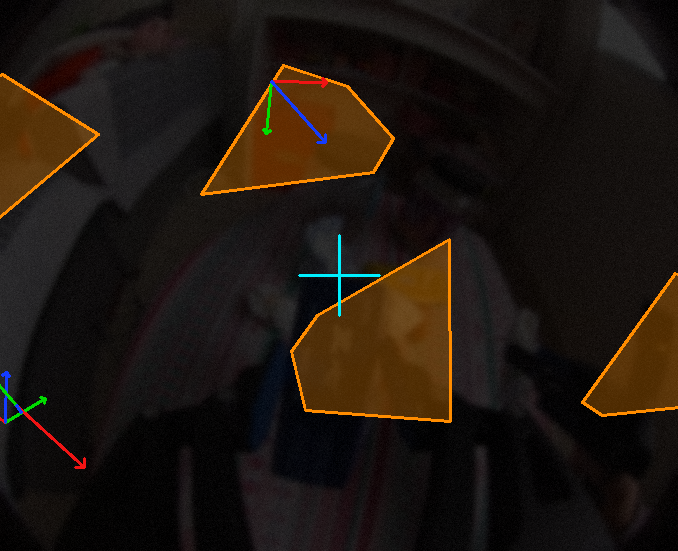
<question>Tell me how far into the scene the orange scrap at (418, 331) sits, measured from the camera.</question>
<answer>~32.6 cm.</answer>
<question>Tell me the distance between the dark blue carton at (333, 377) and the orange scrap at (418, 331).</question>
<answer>~24.1 cm.</answer>
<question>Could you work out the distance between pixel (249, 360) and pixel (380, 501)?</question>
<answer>~21.7 cm.</answer>
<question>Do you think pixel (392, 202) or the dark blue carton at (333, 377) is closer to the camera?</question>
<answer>The dark blue carton at (333, 377).</answer>
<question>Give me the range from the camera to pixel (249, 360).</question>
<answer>~27.3 cm.</answer>
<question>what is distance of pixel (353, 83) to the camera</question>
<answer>~89.0 cm.</answer>
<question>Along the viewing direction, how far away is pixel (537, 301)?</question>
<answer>~76.7 cm.</answer>
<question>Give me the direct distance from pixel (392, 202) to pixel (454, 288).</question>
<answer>~21.8 cm.</answer>
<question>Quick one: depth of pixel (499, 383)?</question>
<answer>~19.6 cm.</answer>
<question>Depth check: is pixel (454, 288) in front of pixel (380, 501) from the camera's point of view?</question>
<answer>No.</answer>
